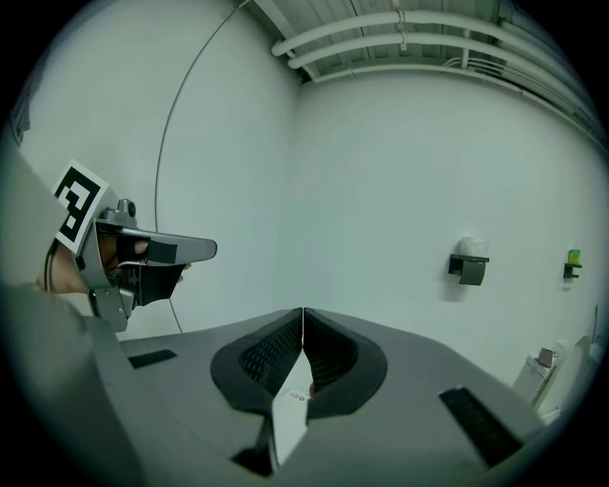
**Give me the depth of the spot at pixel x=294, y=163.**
95.5 cm

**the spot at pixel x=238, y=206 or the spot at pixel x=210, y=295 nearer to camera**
The spot at pixel x=210, y=295

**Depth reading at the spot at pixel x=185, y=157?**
39.3 cm

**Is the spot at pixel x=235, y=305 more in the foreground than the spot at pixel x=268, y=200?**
Yes

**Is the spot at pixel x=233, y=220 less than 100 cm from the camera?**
Yes

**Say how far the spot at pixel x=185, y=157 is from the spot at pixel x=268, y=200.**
49.4 cm

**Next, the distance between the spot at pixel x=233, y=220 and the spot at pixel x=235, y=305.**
42.9 cm

